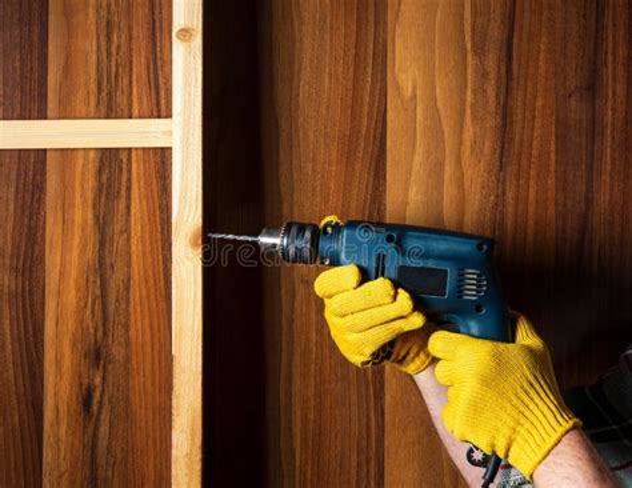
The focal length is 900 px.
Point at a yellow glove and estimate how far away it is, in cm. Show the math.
Pixel: (503, 395)
Opposite edges: (443, 331), (551, 448)
Apparent span = √((551 - 443)² + (448 - 331)²) = 159 px
Actual span ≈ 15.7 cm
Distance from the camera = focal length × actual span / apparent span = 900 × 15.7 / 159 = 88.9 cm
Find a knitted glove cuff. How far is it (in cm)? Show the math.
Pixel: (543, 436)
Opposite edges: (518, 468), (566, 407)
Apparent span = √((566 - 518)² + (468 - 407)²) = 78 px
Actual span ≈ 7.5 cm
Distance from the camera = focal length × actual span / apparent span = 900 × 7.5 / 78 = 86.5 cm
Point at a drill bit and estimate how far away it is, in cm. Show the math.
Pixel: (234, 238)
Opposite edges: (208, 234), (258, 240)
Apparent span = √((258 - 208)² + (240 - 234)²) = 50 px
Actual span ≈ 5.1 cm
Distance from the camera = focal length × actual span / apparent span = 900 × 5.1 / 50 = 91.8 cm
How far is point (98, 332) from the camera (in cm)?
104.5
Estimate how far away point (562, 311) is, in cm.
108.1
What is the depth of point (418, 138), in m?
1.074
